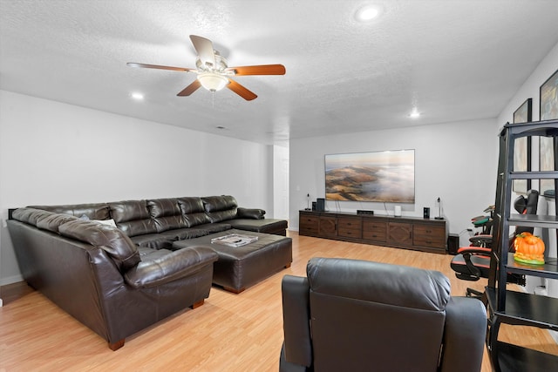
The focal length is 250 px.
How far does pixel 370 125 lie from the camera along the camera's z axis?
202 inches

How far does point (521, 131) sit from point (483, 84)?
186 cm

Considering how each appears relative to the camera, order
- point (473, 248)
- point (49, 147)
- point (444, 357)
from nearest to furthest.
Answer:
1. point (444, 357)
2. point (473, 248)
3. point (49, 147)

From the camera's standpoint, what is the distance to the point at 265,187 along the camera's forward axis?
25.5ft

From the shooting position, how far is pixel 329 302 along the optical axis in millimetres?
1043

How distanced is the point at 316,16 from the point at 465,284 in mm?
3539

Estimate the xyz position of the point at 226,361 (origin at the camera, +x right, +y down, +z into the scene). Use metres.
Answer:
(-0.39, 1.29, 1.83)

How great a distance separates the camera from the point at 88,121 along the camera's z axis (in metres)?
3.89

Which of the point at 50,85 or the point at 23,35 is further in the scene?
the point at 50,85

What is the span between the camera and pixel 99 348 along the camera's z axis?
77.6 inches

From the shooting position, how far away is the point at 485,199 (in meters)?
4.55

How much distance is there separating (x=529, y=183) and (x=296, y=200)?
461cm

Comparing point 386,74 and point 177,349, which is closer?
point 177,349

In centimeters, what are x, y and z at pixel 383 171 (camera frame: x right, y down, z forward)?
(226, -32, 539)

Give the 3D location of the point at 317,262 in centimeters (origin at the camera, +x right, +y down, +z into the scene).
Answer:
(17, 34, 110)

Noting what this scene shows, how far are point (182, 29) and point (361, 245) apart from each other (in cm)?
476

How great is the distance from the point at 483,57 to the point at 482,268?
197 cm

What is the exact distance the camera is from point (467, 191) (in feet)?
15.4

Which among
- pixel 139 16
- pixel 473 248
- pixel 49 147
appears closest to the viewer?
pixel 139 16

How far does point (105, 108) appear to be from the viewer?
3.89 m

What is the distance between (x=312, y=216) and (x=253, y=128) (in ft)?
8.11

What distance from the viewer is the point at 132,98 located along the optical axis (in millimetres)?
3414

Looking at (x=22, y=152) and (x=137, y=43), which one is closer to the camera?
(x=137, y=43)
